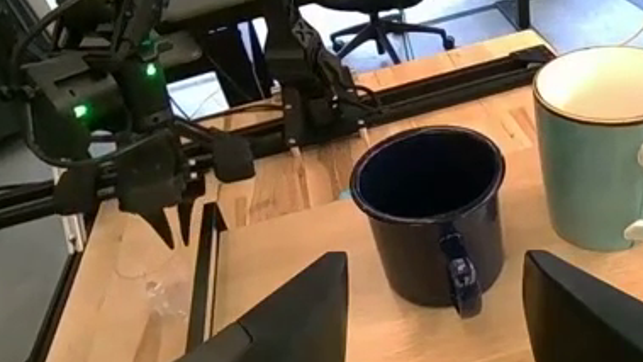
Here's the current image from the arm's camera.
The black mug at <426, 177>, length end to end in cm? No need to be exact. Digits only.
12

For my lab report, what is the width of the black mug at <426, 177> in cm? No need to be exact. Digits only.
8

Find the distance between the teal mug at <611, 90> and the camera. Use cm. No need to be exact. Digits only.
34

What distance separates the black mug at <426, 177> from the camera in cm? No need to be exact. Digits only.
41

